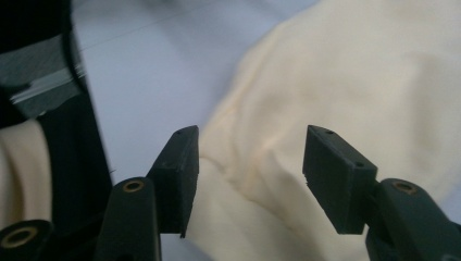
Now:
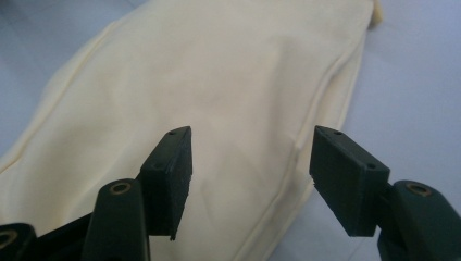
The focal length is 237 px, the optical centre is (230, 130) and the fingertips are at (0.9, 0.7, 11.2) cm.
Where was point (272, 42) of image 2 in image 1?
[411, 57]
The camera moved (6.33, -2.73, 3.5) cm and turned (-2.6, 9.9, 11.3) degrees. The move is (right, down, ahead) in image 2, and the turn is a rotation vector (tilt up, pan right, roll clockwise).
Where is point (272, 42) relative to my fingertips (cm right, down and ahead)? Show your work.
In image 1: (411, 57)
Lens distortion: small
Corrected for the turn = (411, 57) rotated by (2.6, -9.9, -11.3) degrees = (339, 26)
Disparity in x = 339 - 272 = 67 px
Pixels from centre = 339 - 230 = 109 px
Depth = (focal length * move right - pixels from centre * move ahead) / disparity = (237 * 6.33 - 109 * 3.5) / 67 = (1500.21 - 381.5) / 67 = 1118.71 / 67 = 16.7 cm
Right of the camera = (x - centre x) * depth / focal length = (272 - 230) * 16.7 / 237 = 3.0 cm
Down from the camera = (y - centre y) * depth / focal length = (42 - 130) * 16.7 / 237 = -6.2 cm
From the fingertips = (right, down, depth) - fingertips = (3.0, -6.2, 16.7) - (0.9, 0.7, 11.2) = (2.1, -6.9, 5.5) cm
Between the fingers? no
